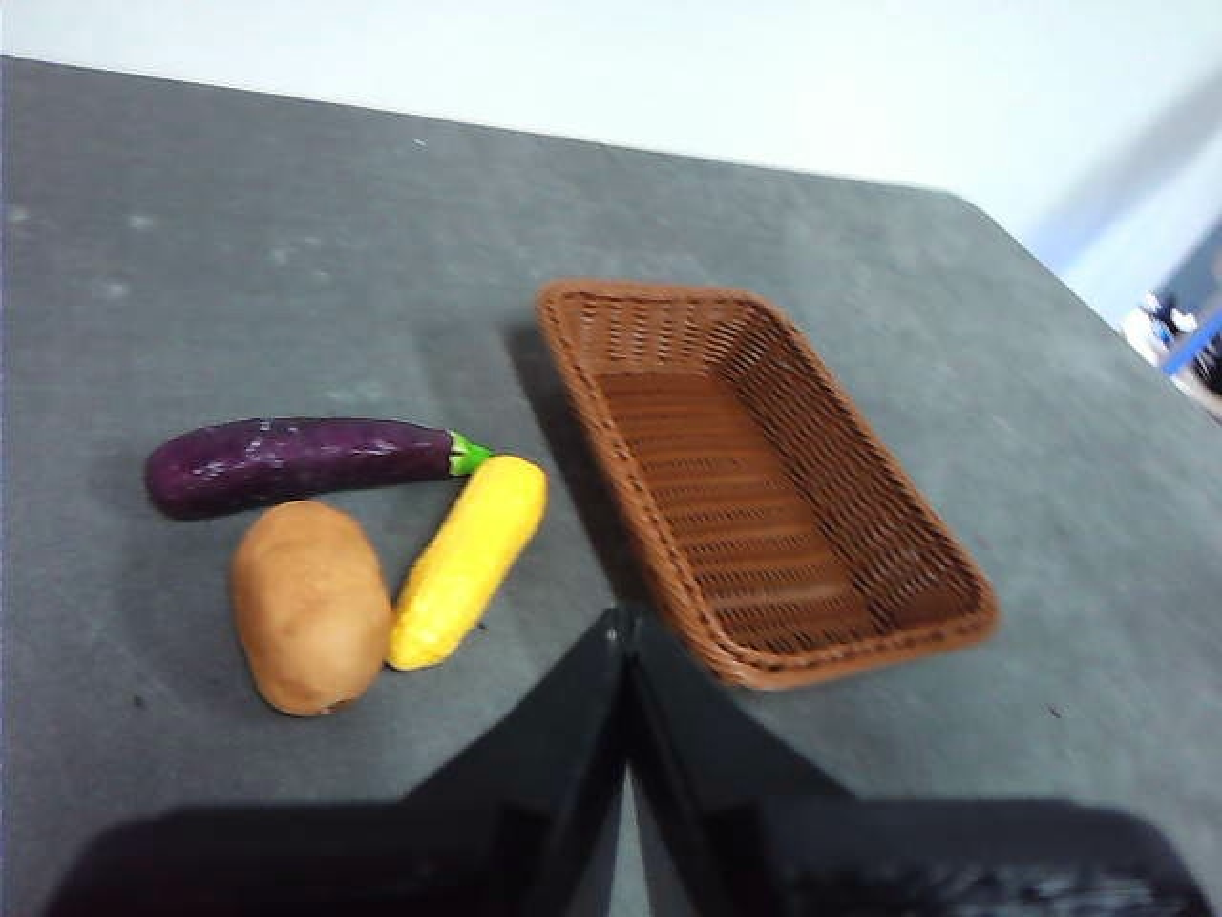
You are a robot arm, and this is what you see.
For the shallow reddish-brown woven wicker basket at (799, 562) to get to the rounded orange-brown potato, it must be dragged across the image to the left.
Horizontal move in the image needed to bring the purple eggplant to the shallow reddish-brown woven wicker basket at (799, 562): right.
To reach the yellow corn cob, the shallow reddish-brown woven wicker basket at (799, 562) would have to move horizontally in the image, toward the left.
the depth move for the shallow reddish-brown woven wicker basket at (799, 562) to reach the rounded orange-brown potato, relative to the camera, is closer
